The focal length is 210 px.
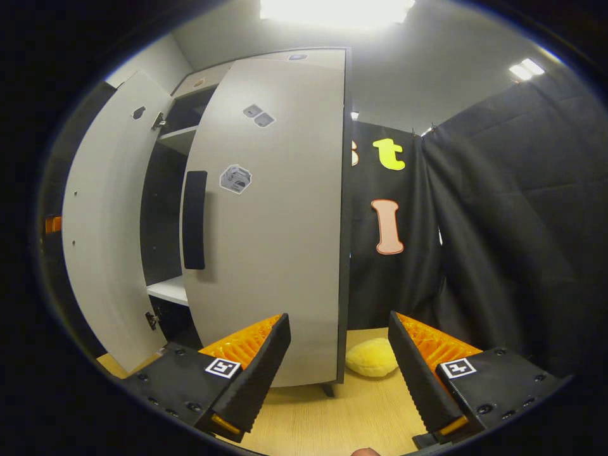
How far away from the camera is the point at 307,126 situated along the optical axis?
303 millimetres

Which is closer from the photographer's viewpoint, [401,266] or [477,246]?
[477,246]

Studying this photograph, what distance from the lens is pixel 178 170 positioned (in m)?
0.558

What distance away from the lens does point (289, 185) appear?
29.5cm

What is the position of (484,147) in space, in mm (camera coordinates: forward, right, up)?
(587, 813, 448)

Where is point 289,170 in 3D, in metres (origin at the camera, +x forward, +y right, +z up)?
(0.296, -0.024, 0.099)

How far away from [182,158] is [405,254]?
1140 millimetres

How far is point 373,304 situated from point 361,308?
7.3 cm

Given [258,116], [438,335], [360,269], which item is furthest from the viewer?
[360,269]

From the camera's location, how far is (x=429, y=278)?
3.033 feet

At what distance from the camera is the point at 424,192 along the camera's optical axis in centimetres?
105.3

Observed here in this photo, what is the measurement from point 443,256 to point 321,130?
1.027 m

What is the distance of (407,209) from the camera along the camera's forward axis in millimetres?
1034

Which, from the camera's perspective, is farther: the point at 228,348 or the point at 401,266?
the point at 401,266

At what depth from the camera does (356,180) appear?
1.054m

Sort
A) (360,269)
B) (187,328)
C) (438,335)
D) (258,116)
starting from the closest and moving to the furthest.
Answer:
(438,335)
(258,116)
(187,328)
(360,269)

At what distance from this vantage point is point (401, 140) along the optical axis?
46.02 inches

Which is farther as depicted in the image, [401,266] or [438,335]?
[401,266]

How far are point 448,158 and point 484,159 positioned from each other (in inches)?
11.13

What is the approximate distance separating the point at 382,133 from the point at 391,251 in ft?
2.998

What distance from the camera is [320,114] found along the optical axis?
309 millimetres

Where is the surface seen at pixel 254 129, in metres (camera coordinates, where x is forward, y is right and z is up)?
(0.282, -0.085, 0.176)
